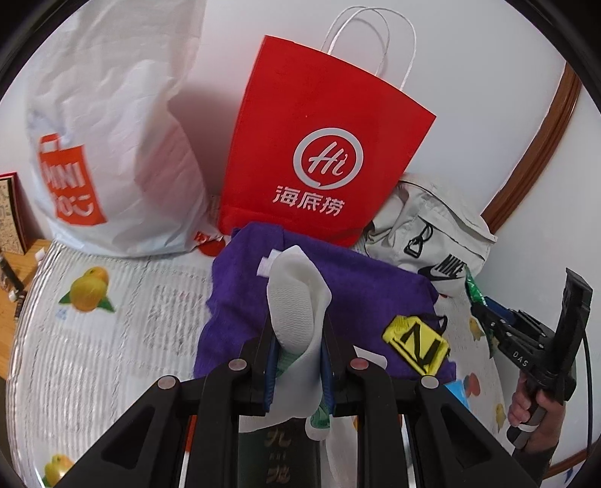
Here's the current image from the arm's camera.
The spot at (162, 197) appears at a camera distance of 19.8 centimeters.
Checking the spot at (352, 445) against the spot at (426, 357), the farther from the camera turns out to be the spot at (426, 357).
The distance from the camera to the spot at (432, 257) comes out to 36.7 centimeters.
From the viewpoint of this photo, the spot at (385, 263) is 37.4 centimeters away.
